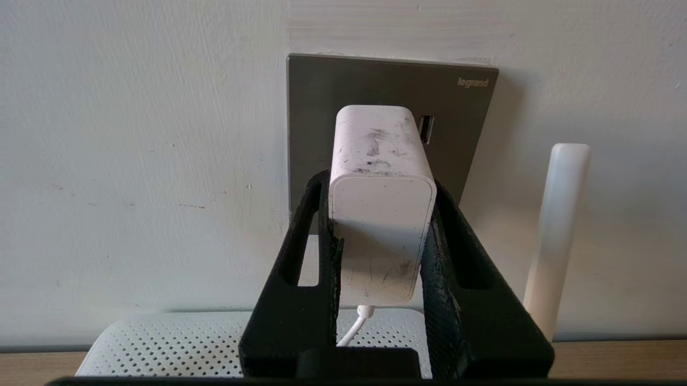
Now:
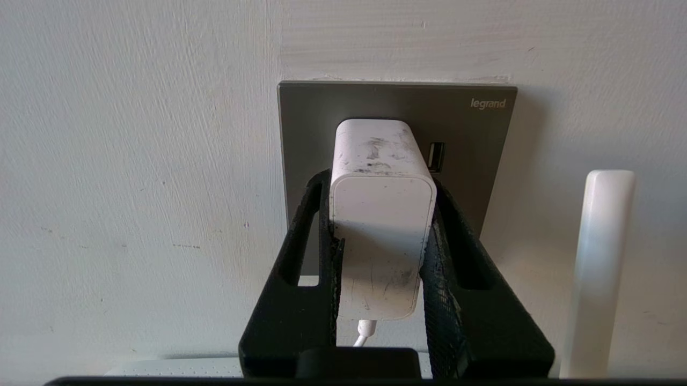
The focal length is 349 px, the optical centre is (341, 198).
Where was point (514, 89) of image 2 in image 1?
[496, 70]
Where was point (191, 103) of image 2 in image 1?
[203, 70]
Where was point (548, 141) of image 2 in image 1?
[523, 119]
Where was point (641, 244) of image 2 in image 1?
[596, 212]
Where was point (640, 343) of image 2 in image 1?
[589, 300]
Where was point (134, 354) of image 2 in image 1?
[138, 308]
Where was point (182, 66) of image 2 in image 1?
[196, 35]
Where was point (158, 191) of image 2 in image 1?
[167, 153]
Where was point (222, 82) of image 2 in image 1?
[233, 52]
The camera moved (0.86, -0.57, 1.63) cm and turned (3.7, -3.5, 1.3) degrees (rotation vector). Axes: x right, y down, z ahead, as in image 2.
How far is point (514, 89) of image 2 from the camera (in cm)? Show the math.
Match in image 1: (496, 70)
Lens distortion: small
Without the rotation = (496, 70) rotated by (-3.7, 3.5, -1.3) degrees = (516, 88)
Shift in x = 516 - 514 = 2 px, too small to triangulate
Estimated depth ≈ 12.4 cm
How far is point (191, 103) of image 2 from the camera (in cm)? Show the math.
Match in image 1: (203, 70)
Lens distortion: small
Without the rotation = (203, 70) rotated by (-3.7, 3.5, -1.3) degrees = (227, 100)
Shift in x = 227 - 191 = 36 px
Pixels from centre = 227 - 341 = -114 px
Depth = (focal length · move right - pixels from centre · move ahead) / shift = (349 · 0.86 - (-114) · 1.63) / 36 = (300.14 - (-185.82)) / 36 = 485.96 / 36 = 13.5 cm
